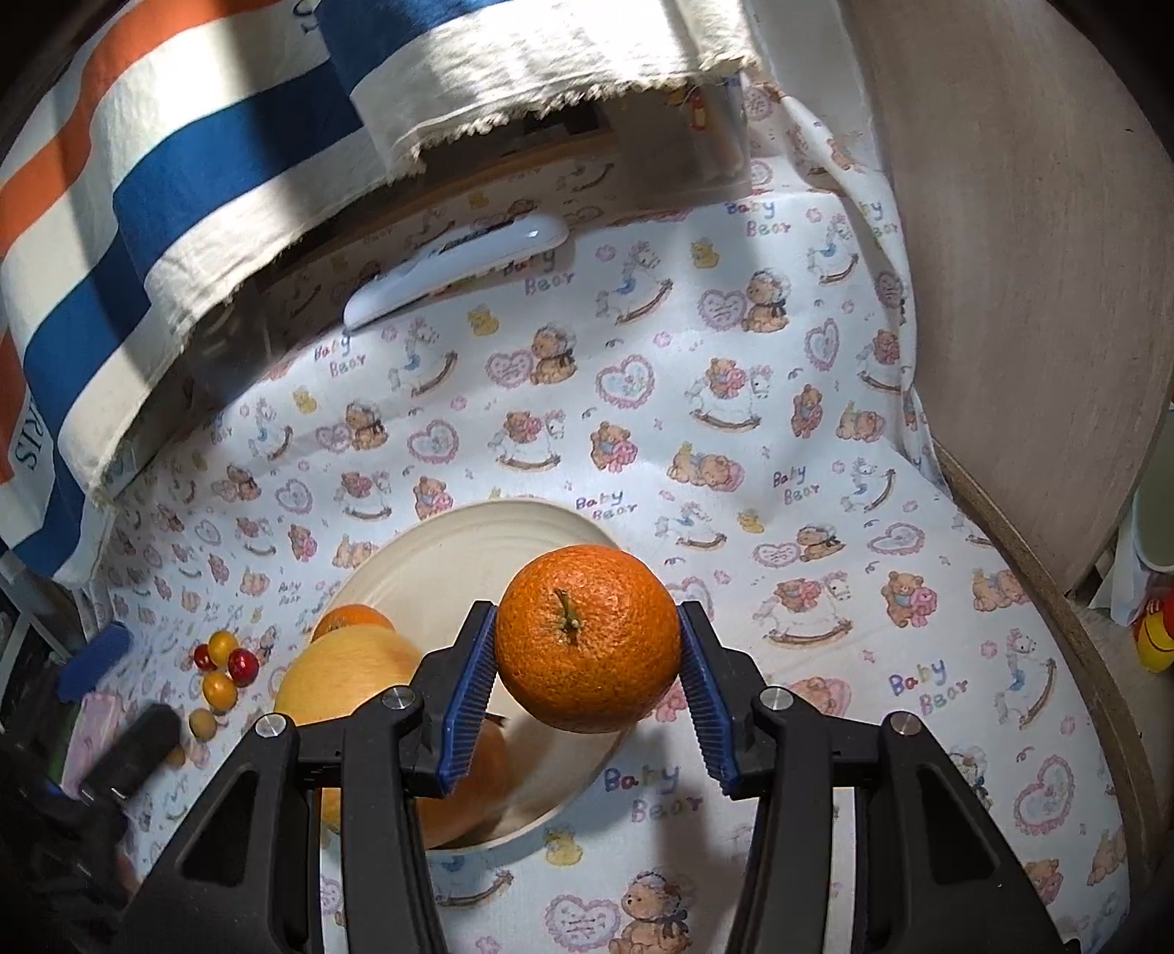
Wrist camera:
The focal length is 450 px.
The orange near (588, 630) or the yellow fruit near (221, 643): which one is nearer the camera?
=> The orange
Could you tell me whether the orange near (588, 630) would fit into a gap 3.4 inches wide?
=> Yes
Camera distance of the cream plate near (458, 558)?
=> ~10.2 inches
